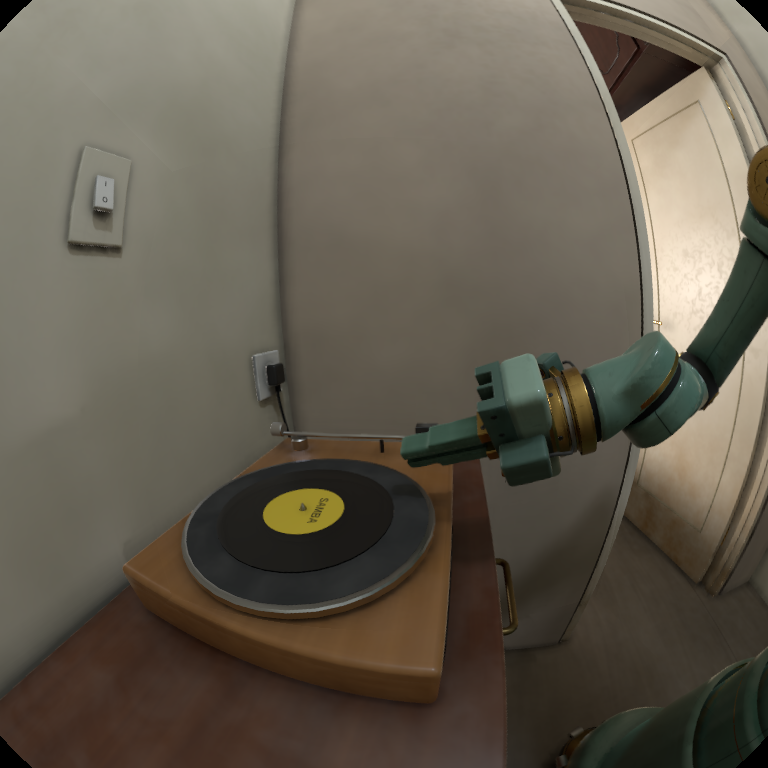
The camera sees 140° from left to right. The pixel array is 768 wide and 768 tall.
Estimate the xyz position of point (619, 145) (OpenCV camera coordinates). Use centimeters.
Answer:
(51.2, -51.8, 40.1)

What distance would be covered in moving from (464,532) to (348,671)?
0.232 metres

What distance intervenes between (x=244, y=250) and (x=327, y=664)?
1.900 ft

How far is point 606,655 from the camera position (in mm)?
559

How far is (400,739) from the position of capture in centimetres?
10.6

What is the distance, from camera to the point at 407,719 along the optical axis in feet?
0.400

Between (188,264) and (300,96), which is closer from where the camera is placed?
(188,264)

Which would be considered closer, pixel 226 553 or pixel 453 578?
pixel 226 553

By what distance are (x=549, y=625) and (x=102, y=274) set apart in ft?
4.125

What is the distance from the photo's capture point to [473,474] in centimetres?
47.2

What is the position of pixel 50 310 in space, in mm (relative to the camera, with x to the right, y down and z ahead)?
(-313, -69, 168)

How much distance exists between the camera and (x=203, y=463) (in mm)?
394

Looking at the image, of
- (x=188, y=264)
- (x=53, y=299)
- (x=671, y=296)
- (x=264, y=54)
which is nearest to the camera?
(x=53, y=299)

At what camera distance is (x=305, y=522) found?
0.258 meters

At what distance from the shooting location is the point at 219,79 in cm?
31.0

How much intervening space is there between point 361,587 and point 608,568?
1.407m

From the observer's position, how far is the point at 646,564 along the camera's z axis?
0.876 metres

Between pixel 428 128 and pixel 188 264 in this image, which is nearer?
pixel 188 264

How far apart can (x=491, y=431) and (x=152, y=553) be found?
0.318 metres

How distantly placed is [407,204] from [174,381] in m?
0.498

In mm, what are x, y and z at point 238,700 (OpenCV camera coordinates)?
(-105, 229, 126)

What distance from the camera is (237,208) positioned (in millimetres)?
450

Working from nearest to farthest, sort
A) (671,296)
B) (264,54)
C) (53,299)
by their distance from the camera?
(53,299), (264,54), (671,296)
